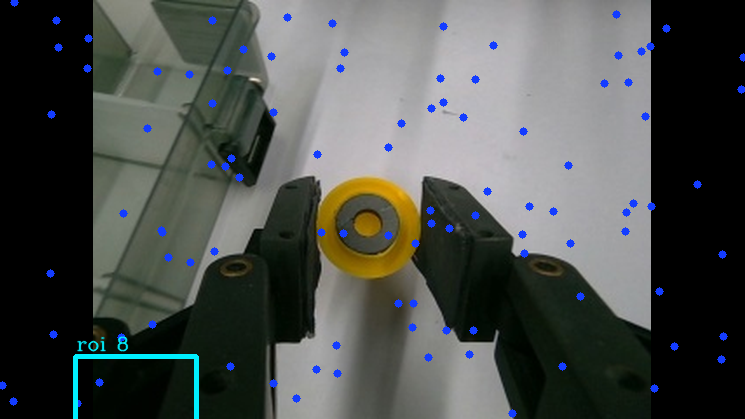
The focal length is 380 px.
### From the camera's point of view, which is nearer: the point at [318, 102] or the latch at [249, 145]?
the latch at [249, 145]

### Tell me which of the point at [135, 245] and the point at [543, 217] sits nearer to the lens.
the point at [135, 245]

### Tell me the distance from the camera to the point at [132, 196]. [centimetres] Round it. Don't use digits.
thirteen centimetres

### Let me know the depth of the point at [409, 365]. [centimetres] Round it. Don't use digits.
twelve centimetres

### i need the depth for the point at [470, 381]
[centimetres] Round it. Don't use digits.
eleven centimetres

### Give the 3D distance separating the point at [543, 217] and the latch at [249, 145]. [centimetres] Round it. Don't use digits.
ten centimetres

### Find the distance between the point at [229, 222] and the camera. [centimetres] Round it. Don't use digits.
thirteen centimetres

